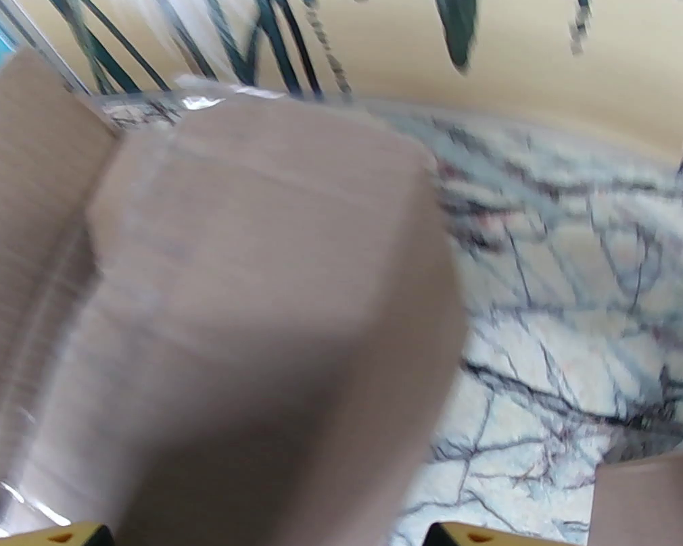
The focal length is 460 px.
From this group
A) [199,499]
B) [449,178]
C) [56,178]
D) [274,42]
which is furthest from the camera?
[274,42]

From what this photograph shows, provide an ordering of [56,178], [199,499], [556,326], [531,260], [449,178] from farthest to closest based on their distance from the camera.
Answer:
[449,178] → [531,260] → [556,326] → [56,178] → [199,499]

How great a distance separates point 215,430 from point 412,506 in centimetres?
22.3

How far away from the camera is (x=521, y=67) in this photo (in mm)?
345

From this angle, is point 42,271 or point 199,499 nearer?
point 199,499

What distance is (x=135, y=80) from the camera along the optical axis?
0.50m

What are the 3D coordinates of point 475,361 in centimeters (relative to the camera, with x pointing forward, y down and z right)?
(30.2, 6.0, 9.5)

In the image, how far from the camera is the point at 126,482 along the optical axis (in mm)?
90

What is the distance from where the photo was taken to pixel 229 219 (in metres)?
0.10

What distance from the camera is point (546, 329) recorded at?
0.30 meters

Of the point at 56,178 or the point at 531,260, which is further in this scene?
the point at 531,260

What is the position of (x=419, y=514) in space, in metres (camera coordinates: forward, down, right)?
(0.264, 0.156, 0.057)

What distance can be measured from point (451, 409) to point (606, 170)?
0.26 m

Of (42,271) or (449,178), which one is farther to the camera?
(449,178)

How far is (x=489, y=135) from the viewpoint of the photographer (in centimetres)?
38.2

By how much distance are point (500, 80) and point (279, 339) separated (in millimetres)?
368

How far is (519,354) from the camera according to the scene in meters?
0.30

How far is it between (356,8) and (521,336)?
296 millimetres

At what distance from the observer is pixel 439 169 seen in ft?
1.23

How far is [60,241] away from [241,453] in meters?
0.12

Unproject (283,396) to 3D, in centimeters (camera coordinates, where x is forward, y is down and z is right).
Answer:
(9.7, 2.7, -1.2)

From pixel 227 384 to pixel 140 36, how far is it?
19.11 inches

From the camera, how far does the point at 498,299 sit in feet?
1.04
